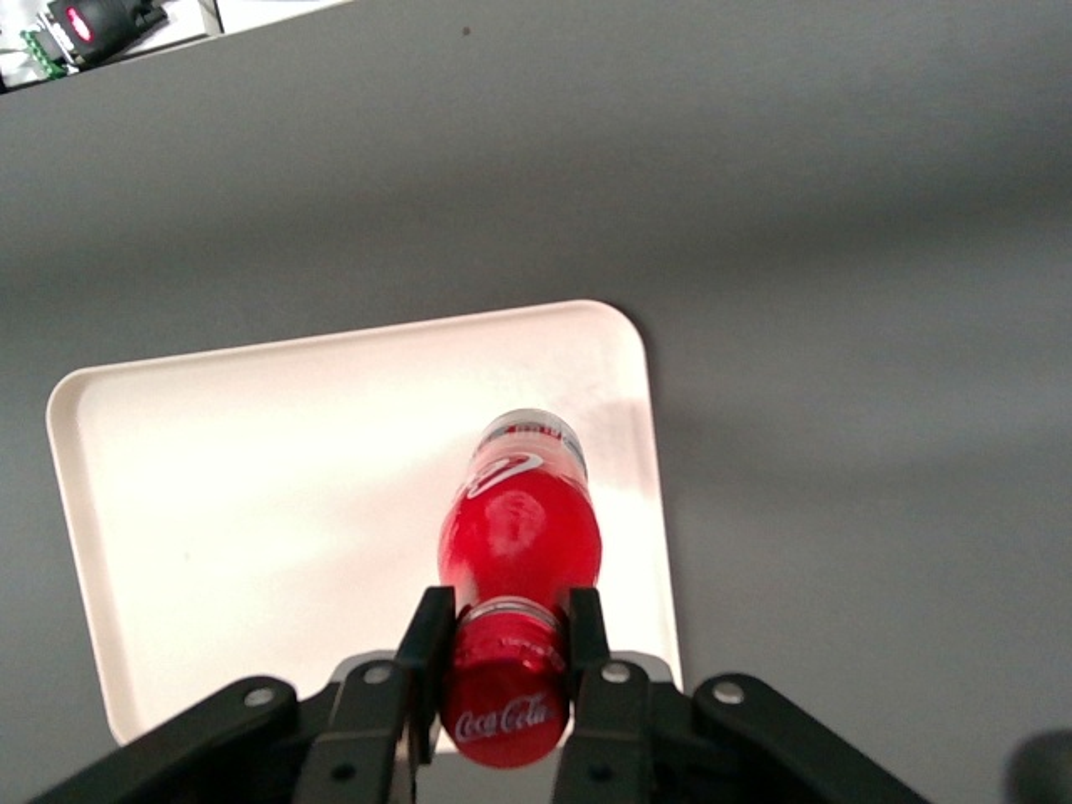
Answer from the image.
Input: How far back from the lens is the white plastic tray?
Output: From the look of it, the white plastic tray is 397mm from the camera.
